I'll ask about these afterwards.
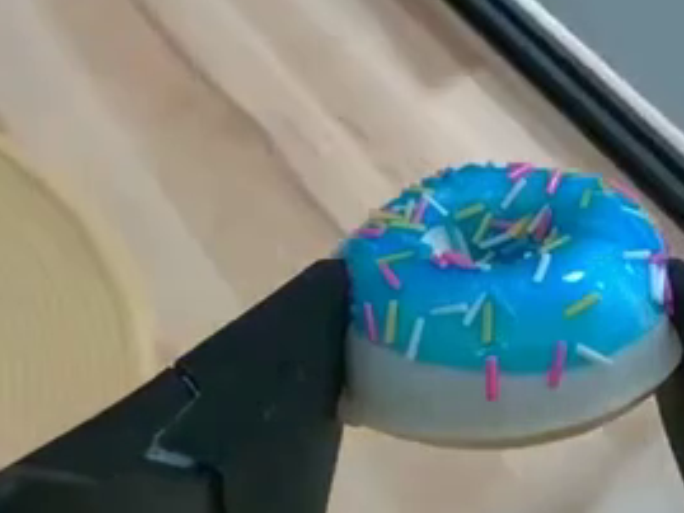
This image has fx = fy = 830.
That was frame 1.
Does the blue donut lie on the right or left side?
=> Right
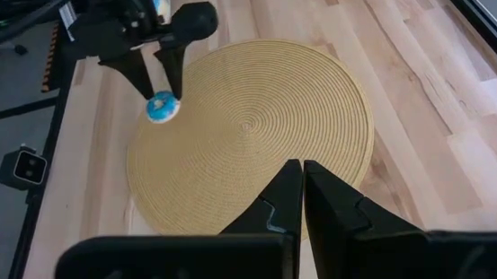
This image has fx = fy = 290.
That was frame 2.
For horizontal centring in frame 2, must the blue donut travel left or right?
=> Right
